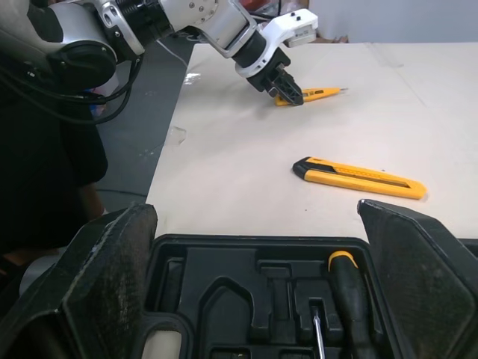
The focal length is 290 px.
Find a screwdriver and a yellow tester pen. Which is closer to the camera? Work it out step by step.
Screwdriver: pixel (346, 278), depth ≈ 21.8 cm
Yellow tester pen: pixel (312, 170), depth ≈ 32.0 cm
Depths: 21.8 < 32.0
Answer: screwdriver
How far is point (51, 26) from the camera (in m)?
0.269
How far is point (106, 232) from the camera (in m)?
0.069
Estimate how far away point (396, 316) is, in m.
0.078
